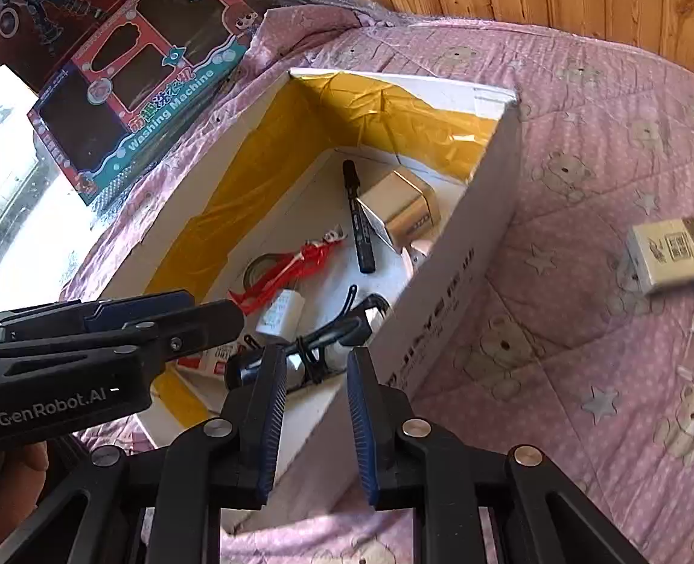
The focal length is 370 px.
Query: camera to the spot at pixel (404, 194) distance pls
A rough figure will do. Answer in a sentence.
Result: From where the picture was taken, the spot at pixel (404, 194) is about 0.29 meters away.
Query: At what distance from the camera does the spot at pixel (239, 117) appear? A rough figure will do. Answer in a sentence.
Result: From the look of it, the spot at pixel (239, 117) is 0.30 meters from the camera.
Query: Measure the spot at pixel (239, 117) to the spot at pixel (222, 209), straight line. A rough figure will do. Answer in a sentence.
Result: The distance separating the spot at pixel (239, 117) and the spot at pixel (222, 209) is roughly 0.09 meters.
Query: How far into the scene is the spot at pixel (526, 240), counting from the camera? A rough figure will do. Answer in a sentence.
Result: Along the camera's viewing axis, the spot at pixel (526, 240) is 0.29 meters out.
Query: checking depth order, the spot at pixel (379, 160) or the spot at pixel (474, 180) nearer the camera? Answer in a sentence.
Result: Weighing the spot at pixel (379, 160) against the spot at pixel (474, 180) for camera distance, the nearer is the spot at pixel (474, 180).
Query: How far away from the viewer does the spot at pixel (428, 12) sit? A rough figure will do. Answer in a sentence.
Result: Along the camera's viewing axis, the spot at pixel (428, 12) is 0.50 meters out.
Query: How far does the spot at pixel (222, 209) lie from the point of view of this shot? A rough figure will do. Answer in a sentence.
Result: Looking through the camera, the spot at pixel (222, 209) is about 0.33 meters away.
